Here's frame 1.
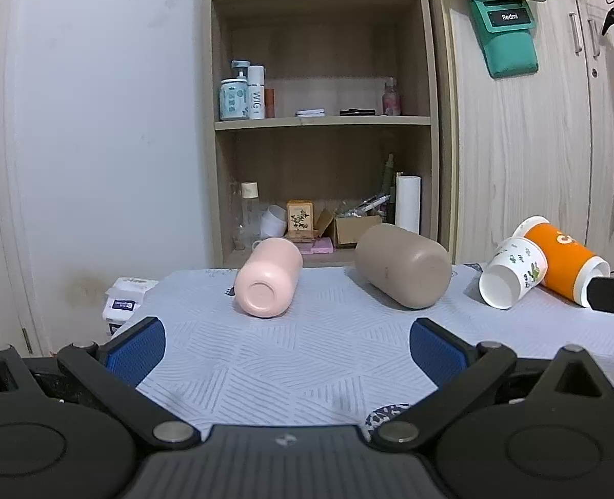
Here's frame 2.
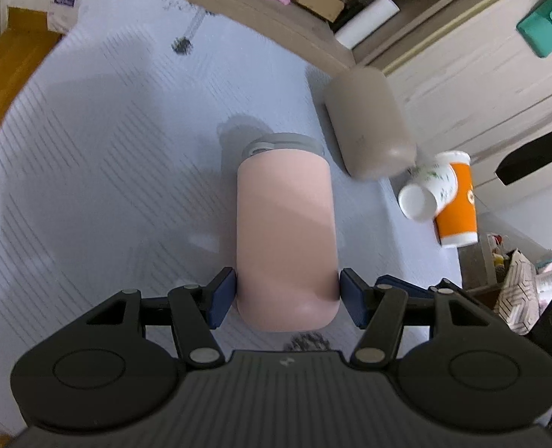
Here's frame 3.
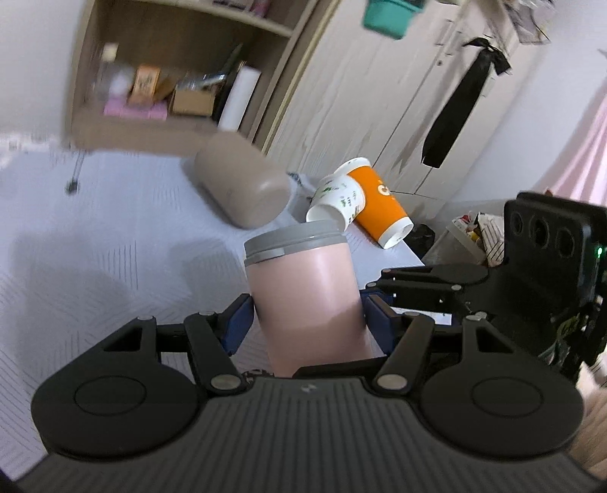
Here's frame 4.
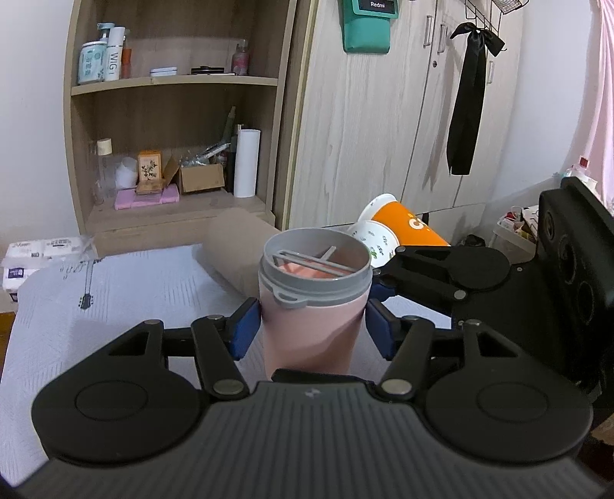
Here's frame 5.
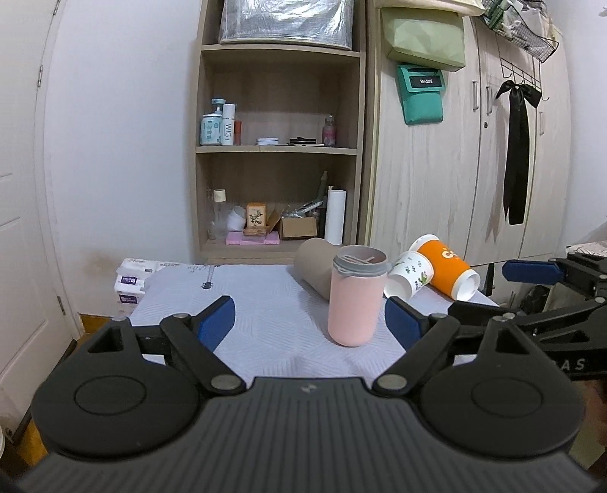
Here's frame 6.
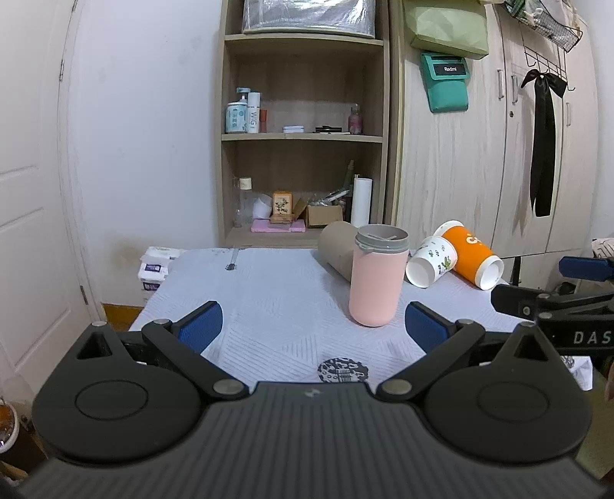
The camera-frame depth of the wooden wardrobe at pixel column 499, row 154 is 74.8 centimetres.
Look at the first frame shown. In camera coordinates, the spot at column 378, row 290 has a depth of 46.3 centimetres.
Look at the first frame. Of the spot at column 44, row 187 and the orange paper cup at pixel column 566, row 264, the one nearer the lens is the orange paper cup at pixel column 566, row 264.
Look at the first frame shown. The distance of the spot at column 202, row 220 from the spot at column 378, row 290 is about 80.6 centimetres.
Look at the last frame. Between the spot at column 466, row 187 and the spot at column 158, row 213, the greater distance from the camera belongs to the spot at column 158, row 213.
